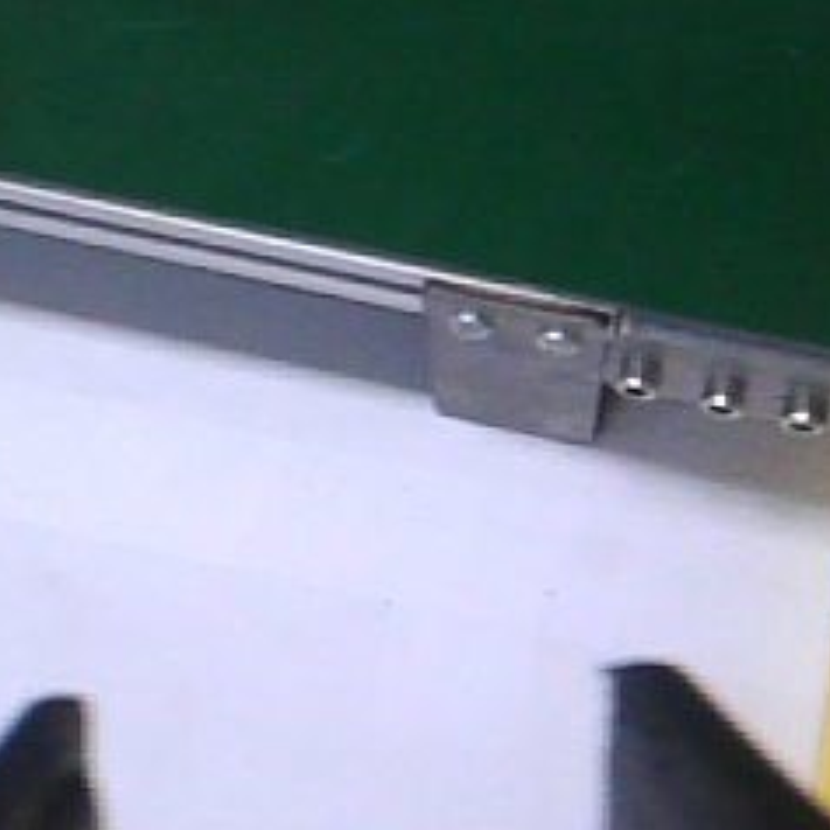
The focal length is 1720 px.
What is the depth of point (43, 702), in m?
0.34
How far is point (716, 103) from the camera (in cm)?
30.6
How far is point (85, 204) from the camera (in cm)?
31.0
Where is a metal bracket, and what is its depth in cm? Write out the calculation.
Pixel: (513, 351)
Edge pixels: (429, 343), (604, 378)
Size in pixels = sqrt((604 - 429)^2 + (378 - 343)^2) = 178 px
Actual size ≈ 3.3 cm
Depth = focal length * actual size / size in pixels = 1720 * 3.3 / 178 = 31.9 cm
